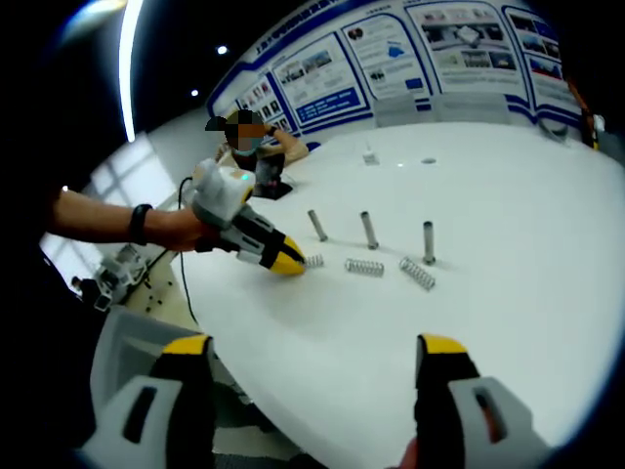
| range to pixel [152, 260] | 10.7 feet |
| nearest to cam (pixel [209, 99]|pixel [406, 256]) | Pixel [406, 256] |
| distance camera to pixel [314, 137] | 8.7 feet |
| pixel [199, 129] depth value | 11.8 feet |
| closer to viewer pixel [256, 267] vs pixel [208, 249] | Pixel [208, 249] |
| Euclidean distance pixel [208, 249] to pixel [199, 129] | 16.0 feet |
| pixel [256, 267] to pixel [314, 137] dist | 9.0 feet |
